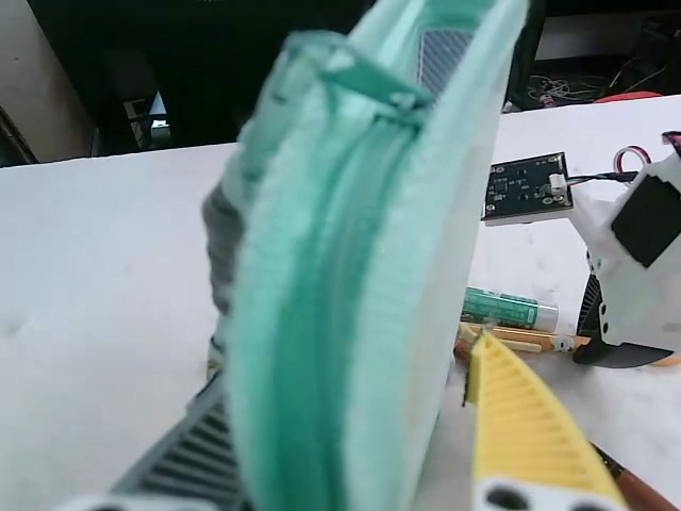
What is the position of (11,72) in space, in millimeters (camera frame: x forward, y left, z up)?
(955, 656, 368)

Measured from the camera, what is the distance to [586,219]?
24.7 centimetres

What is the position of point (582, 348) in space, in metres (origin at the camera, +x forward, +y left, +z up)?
(0.280, -0.140, -0.053)

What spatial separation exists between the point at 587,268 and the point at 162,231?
0.322m

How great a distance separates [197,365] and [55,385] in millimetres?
80

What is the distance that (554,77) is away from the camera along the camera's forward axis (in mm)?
1855

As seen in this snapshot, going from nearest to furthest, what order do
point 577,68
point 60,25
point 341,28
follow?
point 341,28
point 60,25
point 577,68

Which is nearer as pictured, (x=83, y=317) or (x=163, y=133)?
(x=83, y=317)

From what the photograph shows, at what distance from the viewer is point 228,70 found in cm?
61.4

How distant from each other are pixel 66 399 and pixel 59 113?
1.145m

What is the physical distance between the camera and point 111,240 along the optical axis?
1.221ft

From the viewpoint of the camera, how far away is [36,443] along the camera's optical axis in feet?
0.828

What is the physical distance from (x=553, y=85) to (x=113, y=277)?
6.104 ft

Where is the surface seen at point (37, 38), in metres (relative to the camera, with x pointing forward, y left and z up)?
(1.113, 0.703, 0.508)

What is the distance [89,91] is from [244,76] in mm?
954

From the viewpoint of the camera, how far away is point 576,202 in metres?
0.251

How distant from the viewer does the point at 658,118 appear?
51.6 cm

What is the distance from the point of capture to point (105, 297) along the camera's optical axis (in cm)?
32.9

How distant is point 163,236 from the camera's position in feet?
1.231

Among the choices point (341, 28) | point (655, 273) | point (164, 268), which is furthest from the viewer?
point (341, 28)

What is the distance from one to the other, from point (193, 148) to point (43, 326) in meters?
0.222

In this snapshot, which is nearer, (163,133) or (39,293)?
(39,293)
